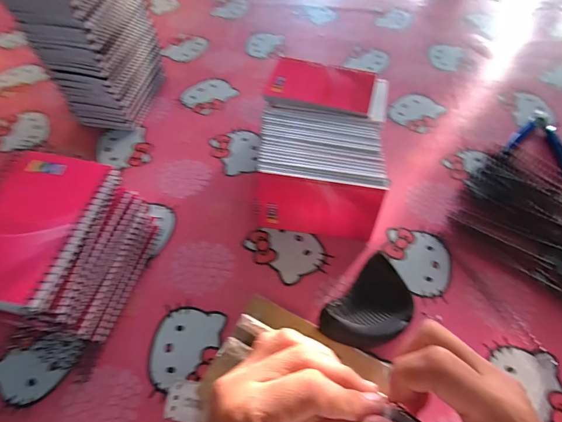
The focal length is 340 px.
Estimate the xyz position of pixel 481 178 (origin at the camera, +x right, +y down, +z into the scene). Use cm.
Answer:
(25.5, -4.1, 43.2)

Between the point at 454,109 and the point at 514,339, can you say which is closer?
the point at 514,339

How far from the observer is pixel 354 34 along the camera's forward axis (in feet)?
2.036

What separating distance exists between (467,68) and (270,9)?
389 mm

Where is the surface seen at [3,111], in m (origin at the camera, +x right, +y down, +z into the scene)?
(-0.419, -0.149, 0.512)

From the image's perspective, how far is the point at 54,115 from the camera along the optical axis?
20.33 inches

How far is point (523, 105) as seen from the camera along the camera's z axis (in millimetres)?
520

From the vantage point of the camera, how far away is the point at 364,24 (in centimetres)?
63.8

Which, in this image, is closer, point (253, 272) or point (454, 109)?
point (253, 272)

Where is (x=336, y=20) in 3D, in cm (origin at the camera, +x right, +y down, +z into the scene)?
(10.7, -36.5, 65.2)

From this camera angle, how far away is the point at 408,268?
0.378 meters

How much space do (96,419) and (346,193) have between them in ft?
1.018

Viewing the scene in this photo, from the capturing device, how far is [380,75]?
557 millimetres

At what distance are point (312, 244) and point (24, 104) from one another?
49.7 cm

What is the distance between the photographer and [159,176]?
0.445 metres

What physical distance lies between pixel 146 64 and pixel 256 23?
0.862ft

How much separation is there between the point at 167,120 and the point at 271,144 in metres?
0.211

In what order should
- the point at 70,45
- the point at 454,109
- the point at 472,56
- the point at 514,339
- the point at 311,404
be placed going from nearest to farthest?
the point at 311,404 < the point at 514,339 < the point at 70,45 < the point at 454,109 < the point at 472,56

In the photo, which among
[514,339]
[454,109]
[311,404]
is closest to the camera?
[311,404]

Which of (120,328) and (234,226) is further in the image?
(234,226)

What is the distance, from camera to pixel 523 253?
14.52 inches

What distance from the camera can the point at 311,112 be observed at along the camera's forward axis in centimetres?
40.0

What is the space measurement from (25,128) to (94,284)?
0.333 metres
